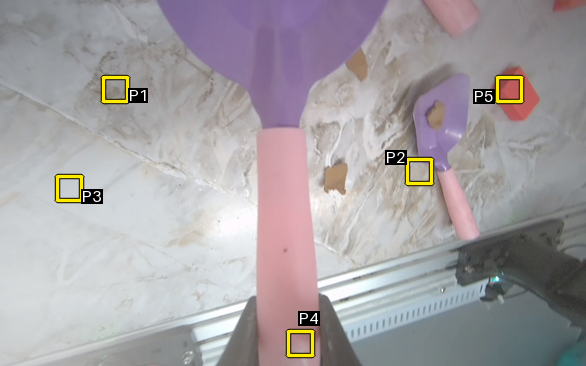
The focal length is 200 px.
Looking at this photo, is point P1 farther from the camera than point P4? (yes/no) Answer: yes
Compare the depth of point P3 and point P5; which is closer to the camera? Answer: point P3
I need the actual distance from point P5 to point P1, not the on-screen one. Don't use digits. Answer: four hundred twenty-four millimetres
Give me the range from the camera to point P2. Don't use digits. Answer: two hundred seventy millimetres
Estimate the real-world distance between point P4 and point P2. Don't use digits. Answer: two hundred seventy-one millimetres
